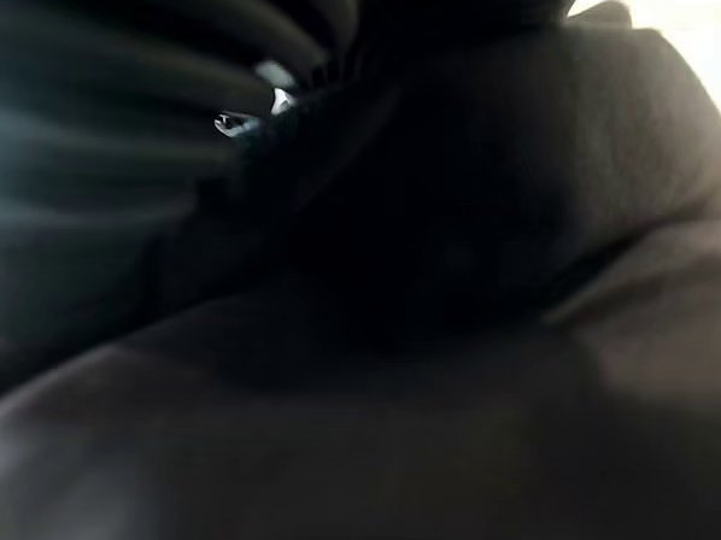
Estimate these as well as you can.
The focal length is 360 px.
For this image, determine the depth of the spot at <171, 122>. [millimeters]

The spot at <171, 122> sits about 79 mm away.

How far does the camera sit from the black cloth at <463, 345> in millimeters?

I'd say 72 mm.

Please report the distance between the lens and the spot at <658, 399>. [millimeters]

75 mm, roughly.

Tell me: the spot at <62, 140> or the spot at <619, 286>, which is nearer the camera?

The nearer one is the spot at <62, 140>.

